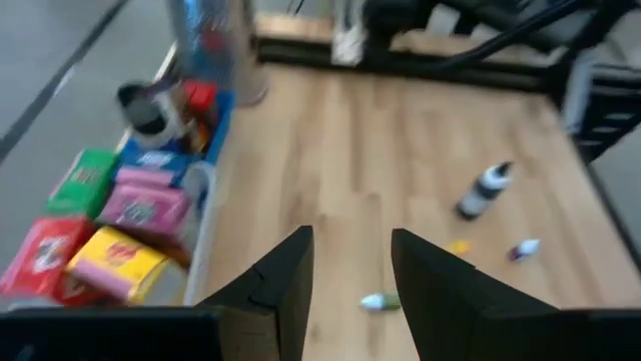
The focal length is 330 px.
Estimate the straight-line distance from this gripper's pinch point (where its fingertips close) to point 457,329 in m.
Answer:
0.049

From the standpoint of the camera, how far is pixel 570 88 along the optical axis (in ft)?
1.985

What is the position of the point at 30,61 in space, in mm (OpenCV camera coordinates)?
(-1648, -685, 1809)

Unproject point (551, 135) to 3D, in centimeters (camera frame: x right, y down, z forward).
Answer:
(42.2, -8.8, 59.5)

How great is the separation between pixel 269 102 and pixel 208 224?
286 mm

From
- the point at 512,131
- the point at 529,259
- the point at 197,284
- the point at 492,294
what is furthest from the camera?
the point at 512,131

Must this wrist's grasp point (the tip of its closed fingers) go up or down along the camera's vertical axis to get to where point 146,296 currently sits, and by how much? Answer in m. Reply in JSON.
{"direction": "down", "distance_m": 0.074}

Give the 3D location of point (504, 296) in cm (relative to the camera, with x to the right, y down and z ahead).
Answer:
(3.5, 2.2, 6.2)

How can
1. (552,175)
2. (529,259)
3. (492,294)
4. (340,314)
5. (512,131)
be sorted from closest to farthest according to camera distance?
1. (492,294)
2. (340,314)
3. (529,259)
4. (552,175)
5. (512,131)

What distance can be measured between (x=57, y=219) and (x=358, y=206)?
341mm

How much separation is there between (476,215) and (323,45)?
1.444 ft

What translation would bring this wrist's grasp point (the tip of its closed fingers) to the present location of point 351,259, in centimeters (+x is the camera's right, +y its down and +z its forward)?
(2.6, 7.9, 31.4)

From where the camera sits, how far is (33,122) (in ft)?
5.178

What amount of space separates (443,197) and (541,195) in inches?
6.51

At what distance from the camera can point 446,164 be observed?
20.87 inches

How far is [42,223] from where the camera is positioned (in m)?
0.279

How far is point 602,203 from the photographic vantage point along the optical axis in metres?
0.514

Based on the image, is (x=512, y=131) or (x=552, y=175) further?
(x=512, y=131)

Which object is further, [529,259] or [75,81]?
[75,81]

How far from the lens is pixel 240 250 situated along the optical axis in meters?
0.416

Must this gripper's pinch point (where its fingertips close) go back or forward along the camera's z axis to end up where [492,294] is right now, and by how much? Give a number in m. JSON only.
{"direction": "back", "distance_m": 0.047}

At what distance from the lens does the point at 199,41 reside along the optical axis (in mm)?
492

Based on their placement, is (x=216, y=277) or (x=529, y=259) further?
(x=529, y=259)

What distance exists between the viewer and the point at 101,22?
2077mm

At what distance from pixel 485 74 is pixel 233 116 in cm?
50.5

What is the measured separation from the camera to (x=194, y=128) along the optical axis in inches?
17.68

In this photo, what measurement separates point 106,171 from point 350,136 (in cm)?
35.2
